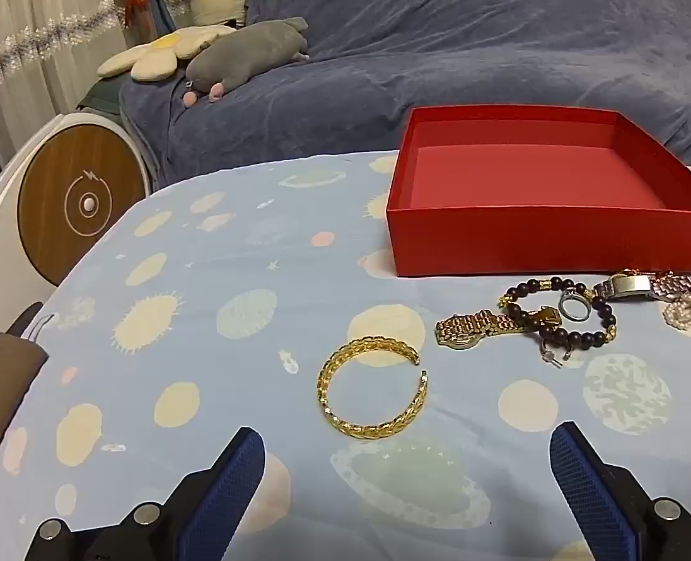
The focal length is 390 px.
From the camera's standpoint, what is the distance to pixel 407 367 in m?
0.202

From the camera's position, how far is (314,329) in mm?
239

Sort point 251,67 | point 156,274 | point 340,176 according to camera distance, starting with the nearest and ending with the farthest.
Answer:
1. point 156,274
2. point 340,176
3. point 251,67

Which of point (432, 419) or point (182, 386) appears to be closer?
point (432, 419)

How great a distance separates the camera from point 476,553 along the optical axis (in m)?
0.119

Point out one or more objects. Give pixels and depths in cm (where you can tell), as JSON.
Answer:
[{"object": "empty red box", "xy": [560, 241], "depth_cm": 21.3}, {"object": "gold bangle", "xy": [372, 386]}, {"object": "worktop", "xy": [303, 523], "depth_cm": 14.6}]

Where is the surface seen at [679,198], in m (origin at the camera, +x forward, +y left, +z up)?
(0.235, -0.273, 0.081)

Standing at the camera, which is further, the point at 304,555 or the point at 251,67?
the point at 251,67

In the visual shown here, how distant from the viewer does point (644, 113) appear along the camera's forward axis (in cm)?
61.6

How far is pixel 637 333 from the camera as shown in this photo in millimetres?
178

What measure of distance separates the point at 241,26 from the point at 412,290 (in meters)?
1.719

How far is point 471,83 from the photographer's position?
753 mm

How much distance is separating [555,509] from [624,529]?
8.9 cm

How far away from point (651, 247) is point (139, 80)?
1.320m

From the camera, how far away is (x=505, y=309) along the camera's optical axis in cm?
21.6

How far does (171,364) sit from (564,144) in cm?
44.7

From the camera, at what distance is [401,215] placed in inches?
8.94

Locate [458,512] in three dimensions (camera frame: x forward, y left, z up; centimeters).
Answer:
(13.5, -4.4, -9.5)
